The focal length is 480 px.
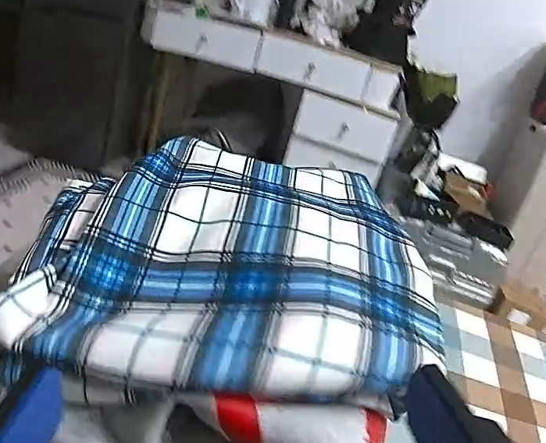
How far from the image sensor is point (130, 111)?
1658mm

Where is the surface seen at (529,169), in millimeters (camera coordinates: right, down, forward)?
(861, -179, 1450)

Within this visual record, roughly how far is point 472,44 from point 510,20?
0.193m

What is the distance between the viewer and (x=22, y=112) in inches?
63.46

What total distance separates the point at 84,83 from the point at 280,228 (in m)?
1.554

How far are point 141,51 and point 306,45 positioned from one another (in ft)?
1.937

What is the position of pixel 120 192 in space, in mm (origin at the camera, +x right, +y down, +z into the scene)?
(-68, -14, 210)

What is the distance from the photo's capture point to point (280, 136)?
5.256 feet

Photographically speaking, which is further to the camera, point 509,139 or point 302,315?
point 509,139

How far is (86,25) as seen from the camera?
146.2 centimetres

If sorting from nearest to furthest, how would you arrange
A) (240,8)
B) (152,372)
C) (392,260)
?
(152,372) → (392,260) → (240,8)

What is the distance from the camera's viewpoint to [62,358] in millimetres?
147

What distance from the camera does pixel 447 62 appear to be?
1683 mm

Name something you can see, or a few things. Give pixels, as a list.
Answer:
- checked tablecloth (506,412)

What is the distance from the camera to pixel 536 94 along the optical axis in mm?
1626

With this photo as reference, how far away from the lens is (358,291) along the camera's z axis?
7.43 inches

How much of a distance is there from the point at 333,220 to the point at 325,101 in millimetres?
1296

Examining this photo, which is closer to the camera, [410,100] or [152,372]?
[152,372]
